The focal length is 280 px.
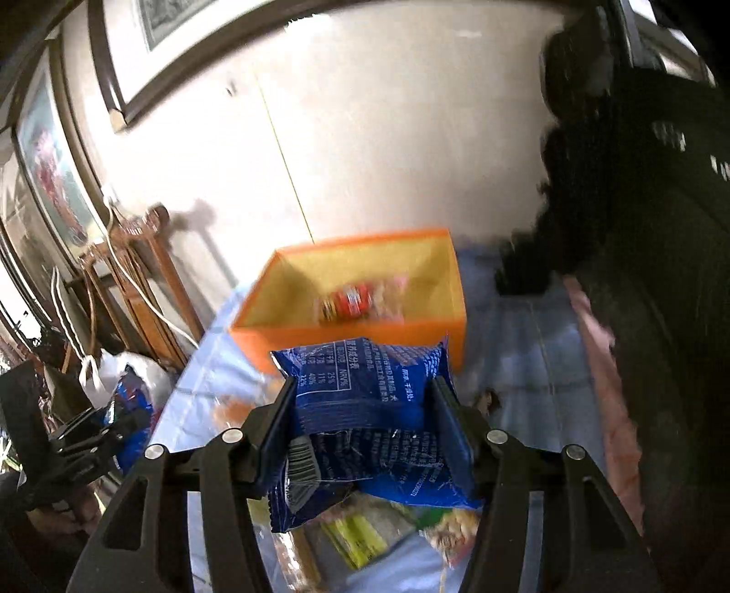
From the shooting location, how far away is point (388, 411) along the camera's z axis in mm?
97

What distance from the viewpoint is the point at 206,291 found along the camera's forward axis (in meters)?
0.790

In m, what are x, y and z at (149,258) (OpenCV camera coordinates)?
(-0.729, -0.171, 0.728)

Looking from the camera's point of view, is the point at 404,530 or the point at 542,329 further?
the point at 542,329

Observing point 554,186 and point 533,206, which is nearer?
point 554,186

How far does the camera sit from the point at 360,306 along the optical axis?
1.615 ft

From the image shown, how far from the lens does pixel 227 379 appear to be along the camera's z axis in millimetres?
470

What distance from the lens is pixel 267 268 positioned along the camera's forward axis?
19.65 inches

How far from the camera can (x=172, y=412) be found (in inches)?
17.05

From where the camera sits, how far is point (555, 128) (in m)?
0.261

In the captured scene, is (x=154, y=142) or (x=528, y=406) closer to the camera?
(x=528, y=406)

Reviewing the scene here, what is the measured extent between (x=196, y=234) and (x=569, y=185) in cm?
82.0

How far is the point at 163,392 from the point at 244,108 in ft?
2.544

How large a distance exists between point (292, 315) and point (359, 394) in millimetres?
474

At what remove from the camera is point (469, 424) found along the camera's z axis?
76mm

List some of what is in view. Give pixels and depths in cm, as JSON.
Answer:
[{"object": "red-wrapped snack", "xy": [351, 304], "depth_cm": 49.6}, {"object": "dark blue snack packet", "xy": [365, 402], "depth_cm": 9.7}]

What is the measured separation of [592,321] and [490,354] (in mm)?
204

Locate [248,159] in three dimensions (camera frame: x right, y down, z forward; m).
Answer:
(-0.238, -0.300, 0.470)
